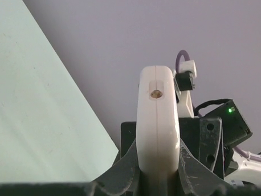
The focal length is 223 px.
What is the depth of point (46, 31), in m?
0.68
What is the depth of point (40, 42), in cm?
60.7
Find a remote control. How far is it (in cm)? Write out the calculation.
Pixel: (158, 101)
Edges: (137, 154), (179, 154)
Size in pixels = 179 - 137 = 42 px
True size ≈ 1.7 cm
Distance from the camera = focal length · true size / size in pixels = 223 · 1.7 / 42 = 9.0 cm
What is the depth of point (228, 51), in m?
0.70
